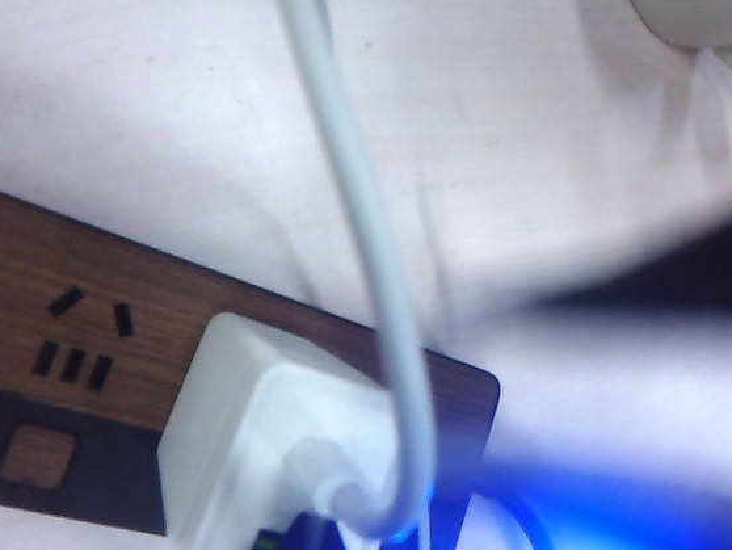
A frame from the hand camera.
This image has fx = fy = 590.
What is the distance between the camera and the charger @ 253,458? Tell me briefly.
It's roughly 9.4 cm from the lens.

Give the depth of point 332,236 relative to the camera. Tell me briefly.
Roughly 19.3 cm.

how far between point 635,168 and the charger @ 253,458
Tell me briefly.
~20.1 cm

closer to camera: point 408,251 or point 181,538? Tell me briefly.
Point 181,538 is nearer.

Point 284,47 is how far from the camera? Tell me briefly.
That's 18.4 cm.

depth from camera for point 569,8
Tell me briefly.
Somewhere near 22.0 cm.

